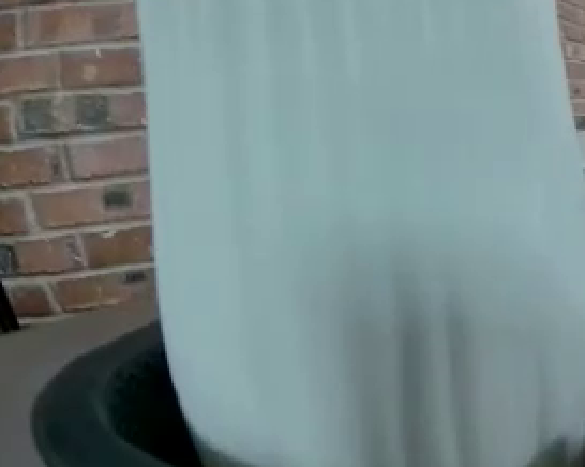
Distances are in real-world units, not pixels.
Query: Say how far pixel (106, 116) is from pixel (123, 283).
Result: About 229 mm
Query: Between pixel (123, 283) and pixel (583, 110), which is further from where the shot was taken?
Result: Pixel (583, 110)
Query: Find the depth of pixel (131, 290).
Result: About 489 mm
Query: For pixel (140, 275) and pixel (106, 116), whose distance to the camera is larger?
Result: Pixel (140, 275)
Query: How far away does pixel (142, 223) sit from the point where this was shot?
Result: About 465 mm
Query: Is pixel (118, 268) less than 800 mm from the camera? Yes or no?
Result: Yes
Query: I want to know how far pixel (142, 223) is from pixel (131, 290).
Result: About 100 mm
